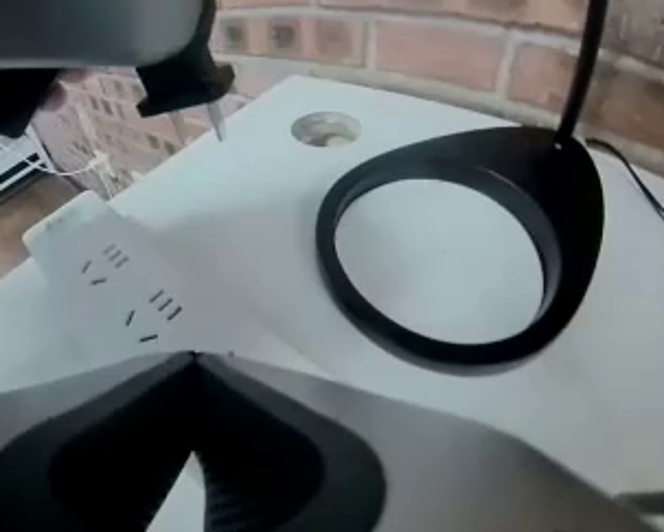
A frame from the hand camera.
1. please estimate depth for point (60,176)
Around 128.7 cm
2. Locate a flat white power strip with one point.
(108,268)
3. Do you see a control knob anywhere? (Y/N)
N
